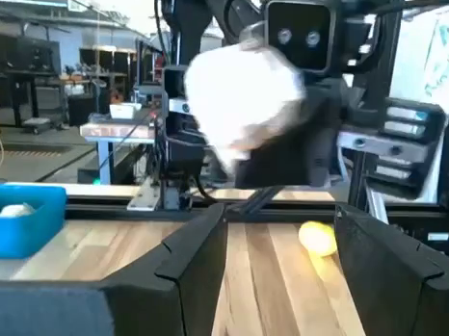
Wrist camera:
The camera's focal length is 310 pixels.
Is the bulb at <317, 238> within a radius of 0.17 metres around the gripper fingertips? (Y/N)
N
